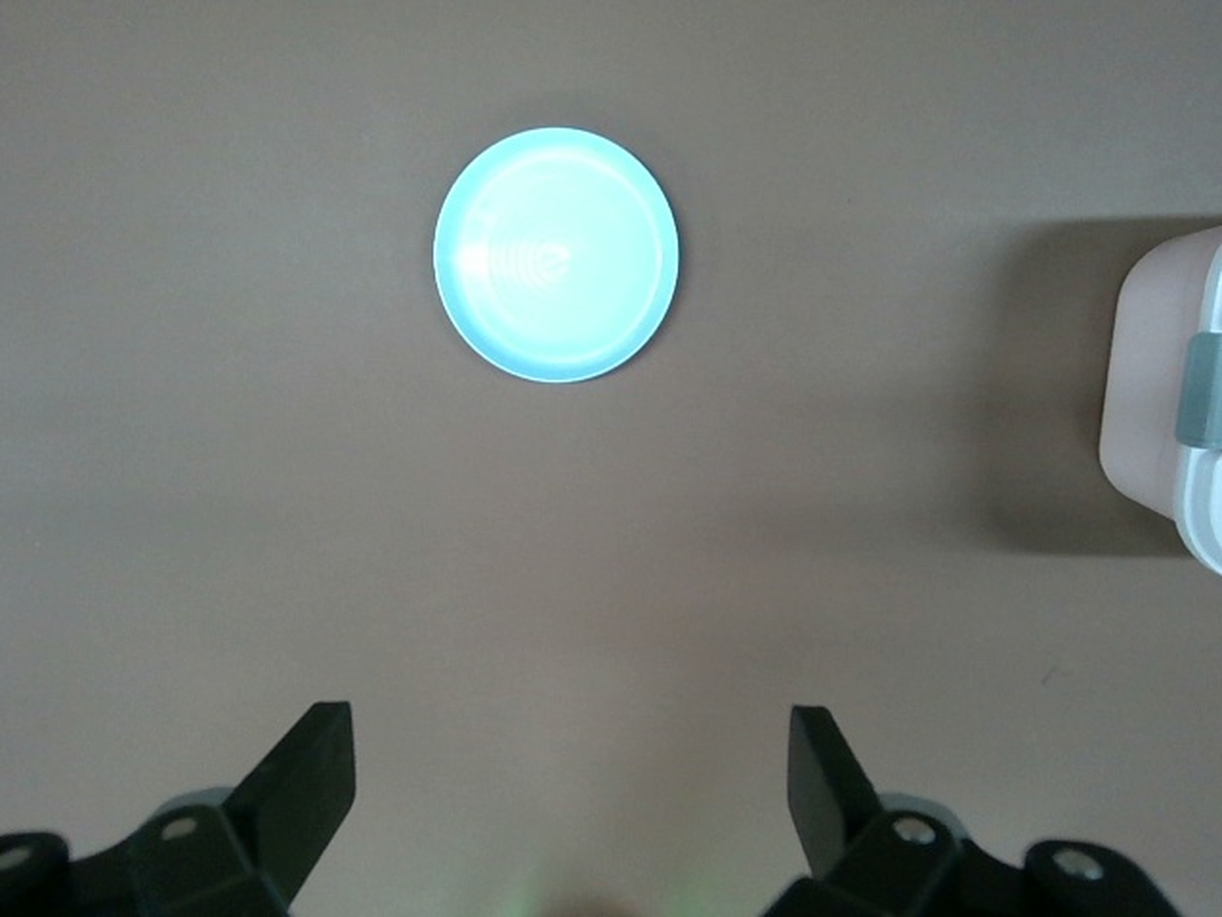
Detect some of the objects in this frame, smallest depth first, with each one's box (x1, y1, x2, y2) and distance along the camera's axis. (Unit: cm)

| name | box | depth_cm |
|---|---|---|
| white plastic container | [1100, 227, 1222, 573] | 47.2 |
| light blue plate | [433, 128, 680, 382] | 56.4 |

